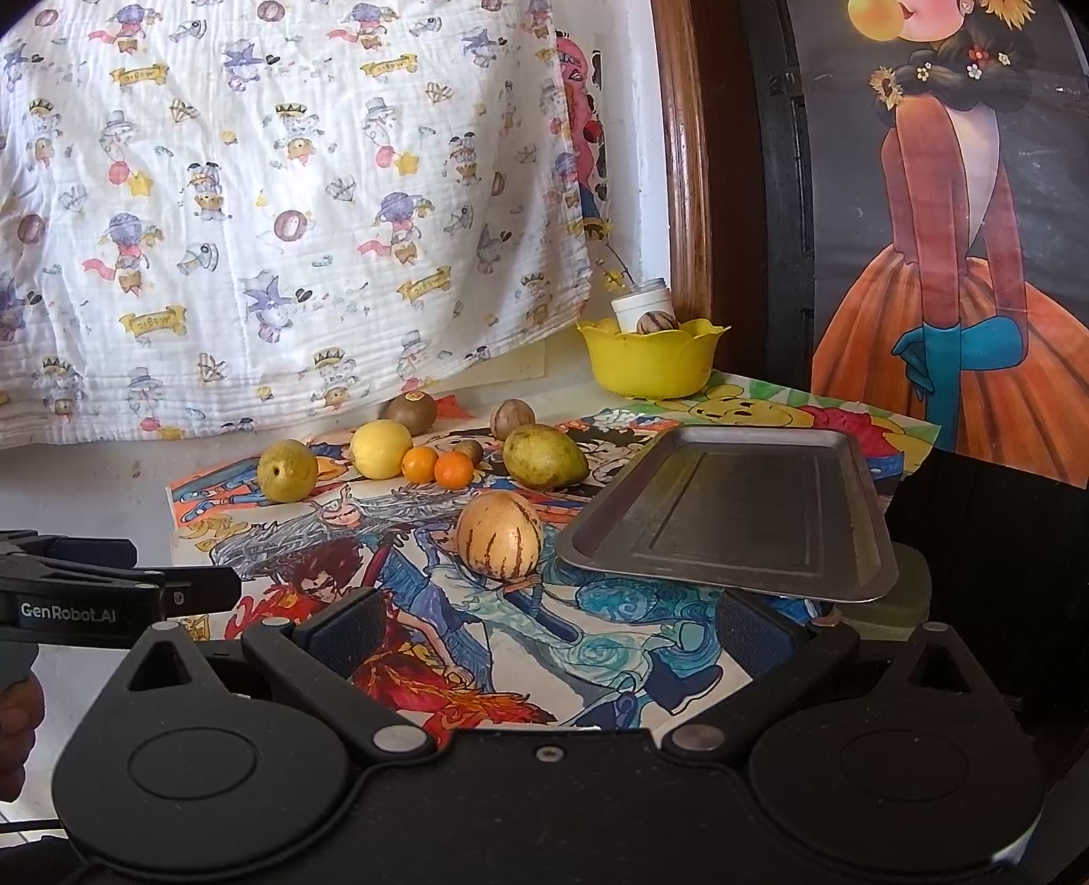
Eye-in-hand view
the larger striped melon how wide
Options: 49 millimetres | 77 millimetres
49 millimetres
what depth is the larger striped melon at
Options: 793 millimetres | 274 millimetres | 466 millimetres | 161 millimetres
274 millimetres
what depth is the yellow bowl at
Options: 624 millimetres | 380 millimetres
624 millimetres
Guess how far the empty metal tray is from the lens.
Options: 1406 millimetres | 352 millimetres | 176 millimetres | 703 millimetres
352 millimetres
